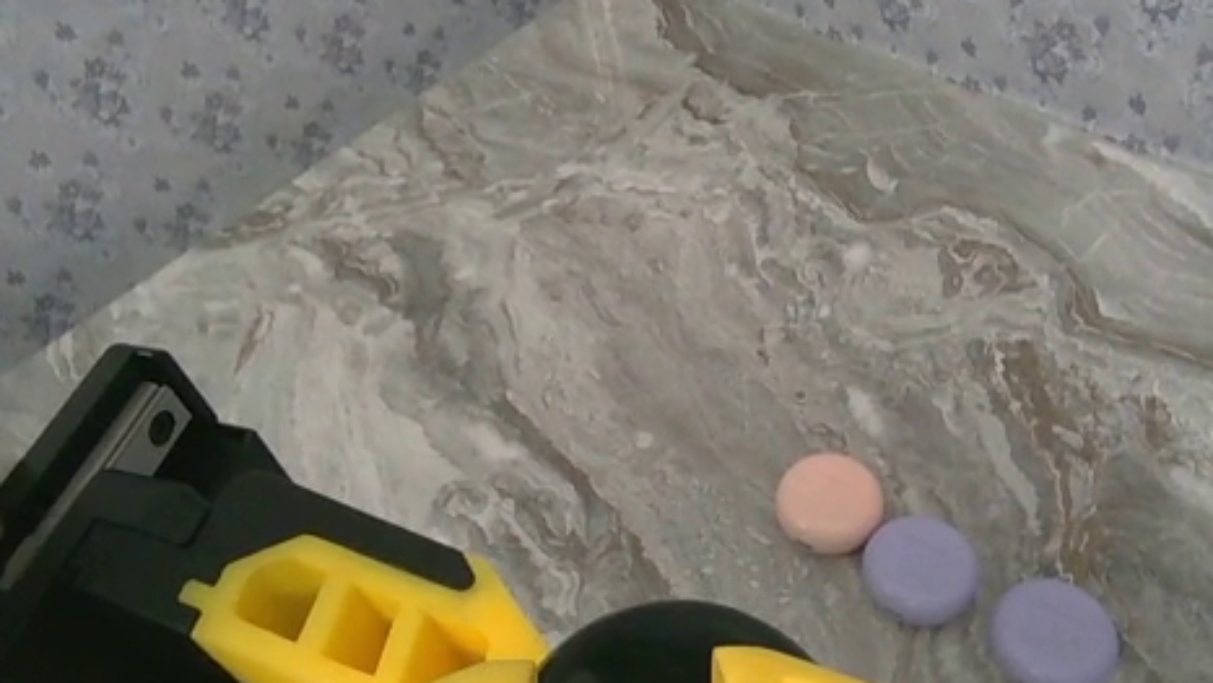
> To tow the pale pink puck located at (832, 505) toward the nearer side edge of the picture, do you pull it right?
(1) yes (2) no
(1) yes
> Which way, right or left, should you tell someone standing behind the camera and facing the same way to turn so the pale pink puck located at (832, 505) is straight ahead?
(1) right (2) left
(1) right
> If a grasp were aimed at the exact centre of this view, on which side of the lilac disc located at (918, 562) would the gripper close, right or left?
(1) left (2) right
(1) left
